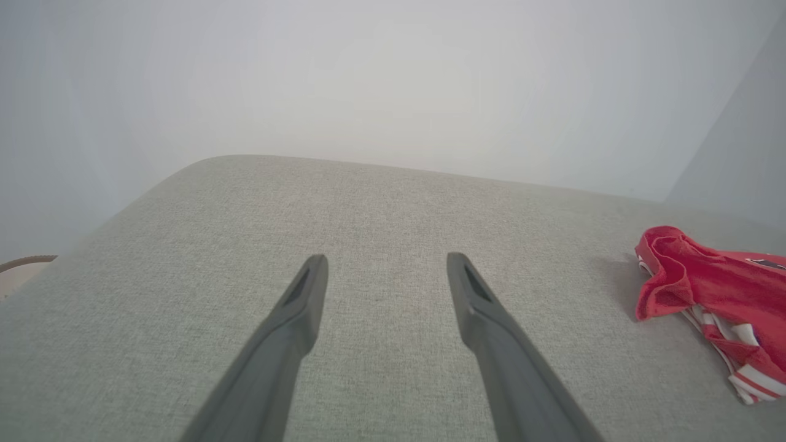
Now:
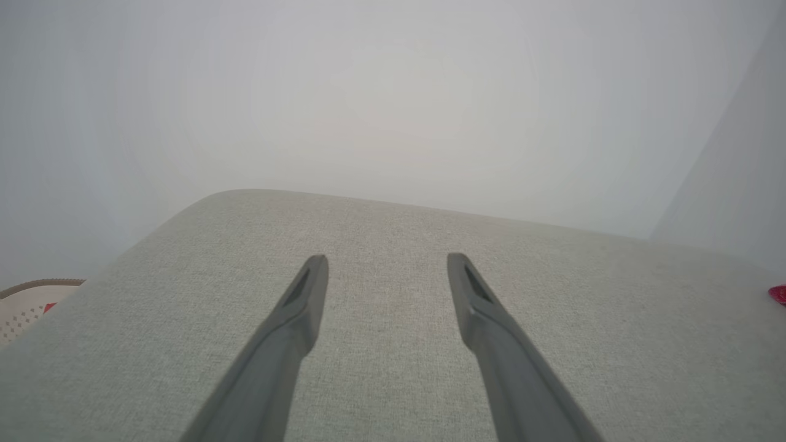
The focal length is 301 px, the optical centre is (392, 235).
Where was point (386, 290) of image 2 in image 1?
[384, 256]
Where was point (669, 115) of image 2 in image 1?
[692, 67]
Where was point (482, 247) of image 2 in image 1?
[489, 209]
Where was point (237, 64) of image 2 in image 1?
[218, 17]
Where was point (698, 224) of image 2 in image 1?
[714, 188]
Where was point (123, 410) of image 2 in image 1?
[91, 390]
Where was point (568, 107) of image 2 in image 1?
[583, 58]
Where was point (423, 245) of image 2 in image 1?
[425, 209]
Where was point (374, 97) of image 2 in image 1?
[369, 50]
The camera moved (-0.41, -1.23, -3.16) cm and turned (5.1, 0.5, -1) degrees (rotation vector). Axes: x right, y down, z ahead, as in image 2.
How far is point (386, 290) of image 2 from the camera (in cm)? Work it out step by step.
Same point in image 1: (384, 256)
Lens distortion: small
Without the rotation = (384, 256) rotated by (-5.1, -0.5, 1) degrees = (381, 283)
Disparity in y = 283 - 290 = -7 px, too small to triangulate
Estimated depth ~ 31.5 cm
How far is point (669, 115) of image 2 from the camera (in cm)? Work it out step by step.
Same point in image 1: (692, 67)
Lens distortion: too large to triangulate
Estimated depth ~ 61.7 cm
